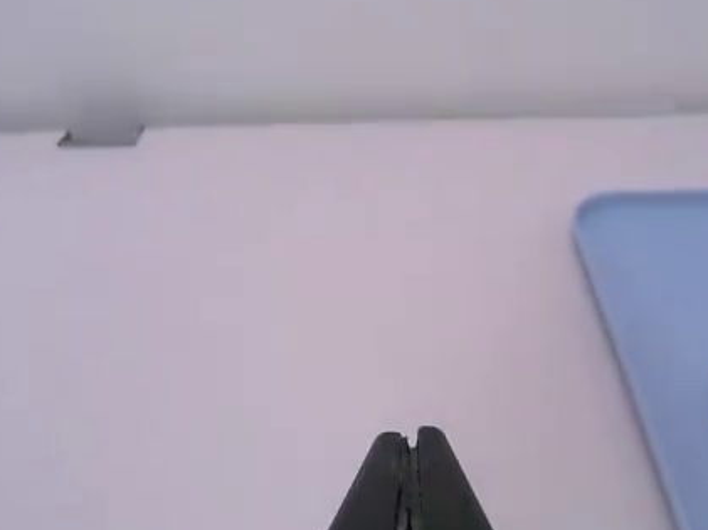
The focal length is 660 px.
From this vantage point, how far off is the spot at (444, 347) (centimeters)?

Roughly 35.4 centimeters.

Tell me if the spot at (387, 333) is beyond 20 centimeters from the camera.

Yep.

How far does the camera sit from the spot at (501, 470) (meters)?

Roughly 0.294 meters.

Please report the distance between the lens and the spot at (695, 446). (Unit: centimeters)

Roughly 28.9 centimeters.

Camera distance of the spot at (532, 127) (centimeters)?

Roughly 53.6 centimeters.

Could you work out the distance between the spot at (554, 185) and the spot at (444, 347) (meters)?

Roughly 0.177 meters.

